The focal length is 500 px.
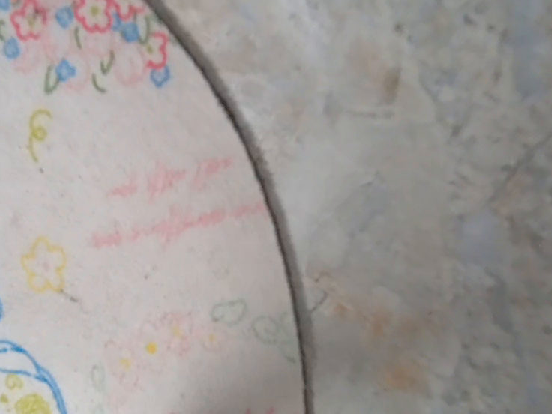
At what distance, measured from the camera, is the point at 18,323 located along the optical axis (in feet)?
0.354

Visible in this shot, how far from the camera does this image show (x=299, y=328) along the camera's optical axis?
91 mm

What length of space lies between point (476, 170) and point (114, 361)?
0.250ft

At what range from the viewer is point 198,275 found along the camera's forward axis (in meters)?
0.094

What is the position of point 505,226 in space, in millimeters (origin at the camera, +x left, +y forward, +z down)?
(-33, 79, 3)

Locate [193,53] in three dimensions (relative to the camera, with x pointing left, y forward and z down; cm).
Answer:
(1.5, 8.9, -2.5)

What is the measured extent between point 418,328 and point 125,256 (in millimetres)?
55

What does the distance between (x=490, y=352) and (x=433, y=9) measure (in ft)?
0.162

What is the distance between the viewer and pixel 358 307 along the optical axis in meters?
0.088

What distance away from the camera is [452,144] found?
80 mm

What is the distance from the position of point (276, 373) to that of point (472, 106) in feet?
0.174

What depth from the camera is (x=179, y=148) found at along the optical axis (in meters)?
0.091

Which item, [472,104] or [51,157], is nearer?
[472,104]

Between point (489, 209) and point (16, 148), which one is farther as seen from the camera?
point (16, 148)

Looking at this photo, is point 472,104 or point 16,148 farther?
point 16,148

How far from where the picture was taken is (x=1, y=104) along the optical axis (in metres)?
0.100

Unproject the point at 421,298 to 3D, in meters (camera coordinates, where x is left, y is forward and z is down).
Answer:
(-0.023, 0.084, 0.014)

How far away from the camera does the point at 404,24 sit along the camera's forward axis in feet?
0.260

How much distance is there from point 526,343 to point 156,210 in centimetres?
6.5

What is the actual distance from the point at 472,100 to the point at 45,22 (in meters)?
0.078

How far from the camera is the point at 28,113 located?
0.098 meters
